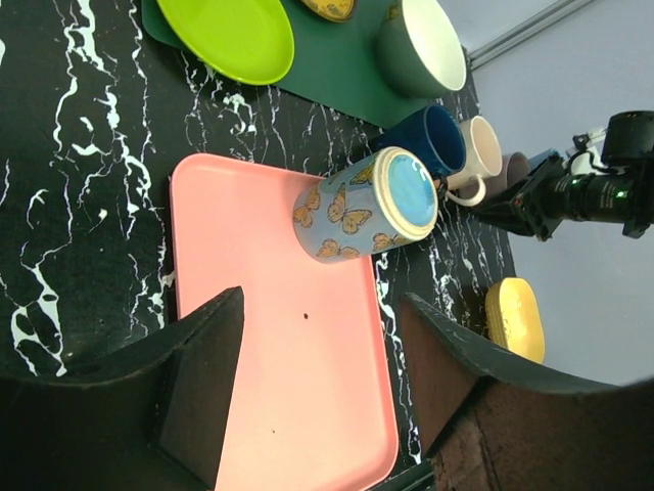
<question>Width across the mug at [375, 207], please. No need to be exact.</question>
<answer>3 inches.</answer>
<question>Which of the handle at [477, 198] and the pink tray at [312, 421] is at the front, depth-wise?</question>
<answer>The pink tray.</answer>
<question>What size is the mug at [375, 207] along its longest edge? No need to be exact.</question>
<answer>5 inches.</answer>
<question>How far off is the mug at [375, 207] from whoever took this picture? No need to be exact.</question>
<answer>13 inches.</answer>
